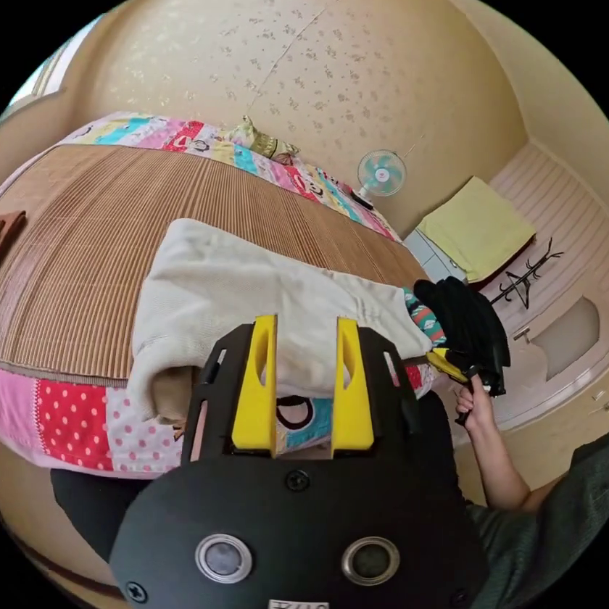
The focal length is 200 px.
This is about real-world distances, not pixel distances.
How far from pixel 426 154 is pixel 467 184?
783mm

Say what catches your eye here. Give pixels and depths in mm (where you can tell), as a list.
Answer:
- patchwork quilt (72, 420)
- fan (381, 172): 1463 mm
- bamboo mat (86, 242)
- white pants (246, 293)
- dark garment (467, 318): 600 mm

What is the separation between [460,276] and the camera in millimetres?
1872

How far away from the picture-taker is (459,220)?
191.2cm

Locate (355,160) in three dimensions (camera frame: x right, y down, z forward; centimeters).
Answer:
(46.7, -135.3, 162.4)

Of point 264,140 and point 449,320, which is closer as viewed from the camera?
point 449,320

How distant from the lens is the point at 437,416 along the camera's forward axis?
496mm

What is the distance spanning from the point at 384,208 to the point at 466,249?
3.458 feet

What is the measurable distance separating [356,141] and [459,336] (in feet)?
5.90

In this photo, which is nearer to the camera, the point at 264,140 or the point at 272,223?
the point at 272,223

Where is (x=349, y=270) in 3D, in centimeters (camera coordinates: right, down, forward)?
(15.7, -12.3, 71.0)

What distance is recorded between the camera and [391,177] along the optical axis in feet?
4.83

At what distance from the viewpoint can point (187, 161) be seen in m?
0.63

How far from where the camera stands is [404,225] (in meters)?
2.36

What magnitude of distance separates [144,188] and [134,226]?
0.21 meters

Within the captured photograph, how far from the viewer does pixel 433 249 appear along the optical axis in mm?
2156

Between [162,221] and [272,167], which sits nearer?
[162,221]

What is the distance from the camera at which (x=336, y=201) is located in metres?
1.26
